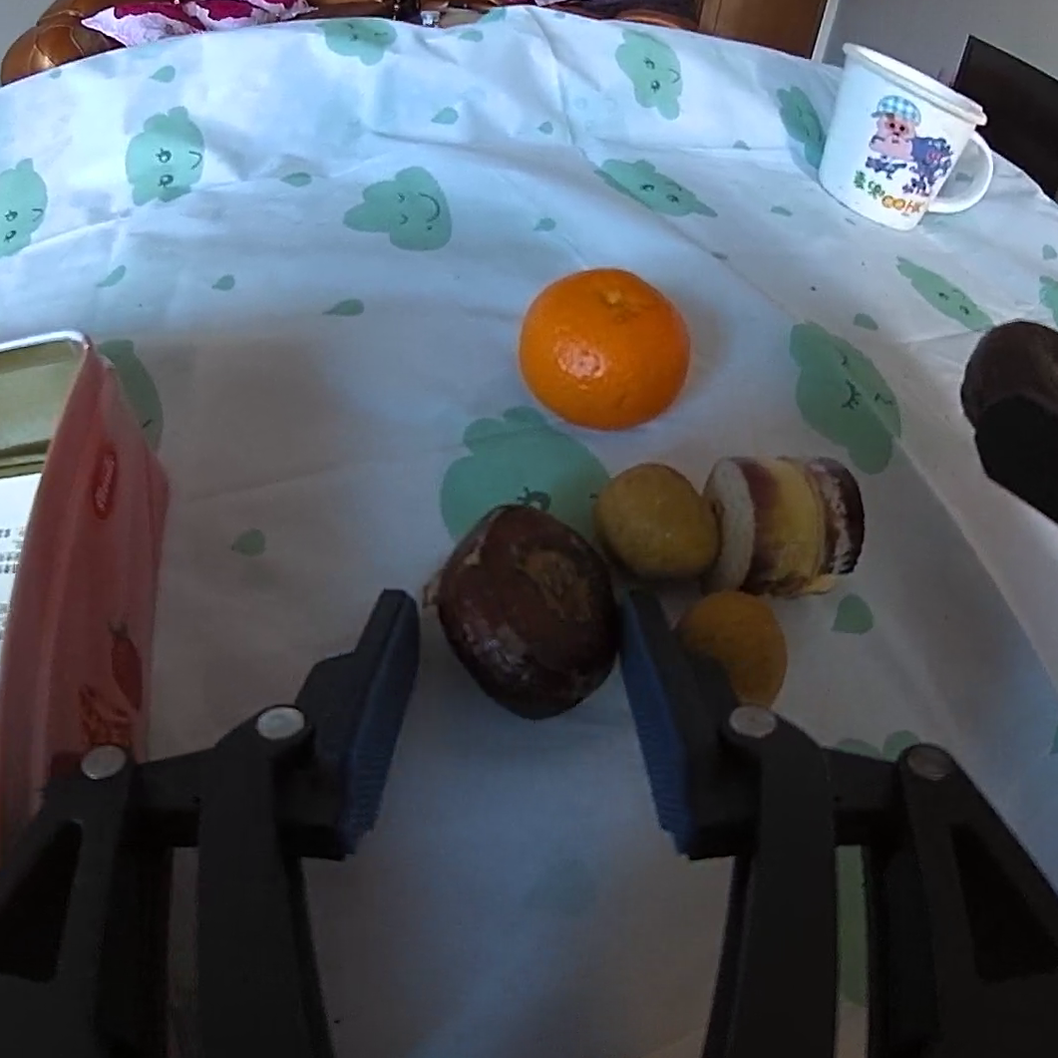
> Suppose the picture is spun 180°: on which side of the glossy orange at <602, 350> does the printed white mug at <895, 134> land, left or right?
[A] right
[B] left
B
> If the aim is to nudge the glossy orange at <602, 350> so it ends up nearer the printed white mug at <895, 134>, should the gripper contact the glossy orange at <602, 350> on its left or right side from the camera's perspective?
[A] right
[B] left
B
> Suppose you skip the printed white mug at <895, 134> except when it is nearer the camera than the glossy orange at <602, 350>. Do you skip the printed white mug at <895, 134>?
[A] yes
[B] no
A
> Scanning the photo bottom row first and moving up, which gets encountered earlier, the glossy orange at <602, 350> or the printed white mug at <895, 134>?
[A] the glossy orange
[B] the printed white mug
A
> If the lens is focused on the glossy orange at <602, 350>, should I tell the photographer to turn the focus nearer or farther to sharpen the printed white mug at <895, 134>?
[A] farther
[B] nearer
A
